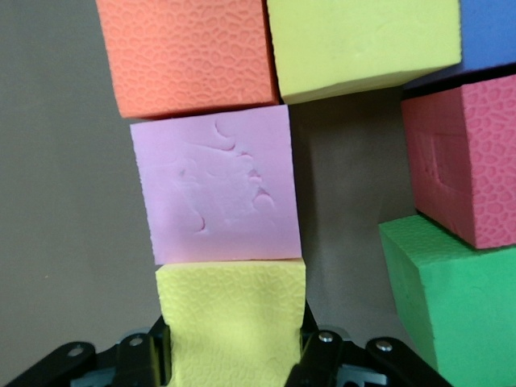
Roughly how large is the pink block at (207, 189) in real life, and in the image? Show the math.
True span ≈ 6.1 cm
Opposite edges: (144, 195), (293, 181)
Span in pixels = √((293 - 144)² + (195 - 181)²) = 150 px
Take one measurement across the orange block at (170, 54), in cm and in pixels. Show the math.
True span ≈ 6.1 cm
Opposite edges: (109, 60), (270, 46)
Span in pixels = √((270 - 109)² + (60 - 46)²) = 162 px
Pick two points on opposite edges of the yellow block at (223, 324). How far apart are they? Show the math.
True span ≈ 5.3 cm
Opposite edges: (170, 327), (301, 322)
Span in pixels = √((301 - 170)² + (327 - 322)²) = 131 px
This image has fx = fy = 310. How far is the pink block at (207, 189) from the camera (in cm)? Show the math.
Depth = focal length · true span / span in pixels = 310 · 6.1 / 150 = 12.6 cm
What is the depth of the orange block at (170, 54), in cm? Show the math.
Depth = focal length · true span / span in pixels = 310 · 6.1 / 162 = 11.7 cm
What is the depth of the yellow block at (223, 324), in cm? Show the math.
Depth = focal length · true span / span in pixels = 310 · 5.3 / 131 = 12.5 cm
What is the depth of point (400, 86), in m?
0.163
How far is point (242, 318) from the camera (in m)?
0.124
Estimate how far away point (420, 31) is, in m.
0.105
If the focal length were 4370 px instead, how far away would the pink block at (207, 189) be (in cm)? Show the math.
Depth = focal length · true span / span in pixels = 4370 · 6.1 / 150 = 177.7 cm
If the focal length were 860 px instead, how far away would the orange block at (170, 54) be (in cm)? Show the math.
Depth = focal length · true span / span in pixels = 860 · 6.1 / 162 = 32.4 cm
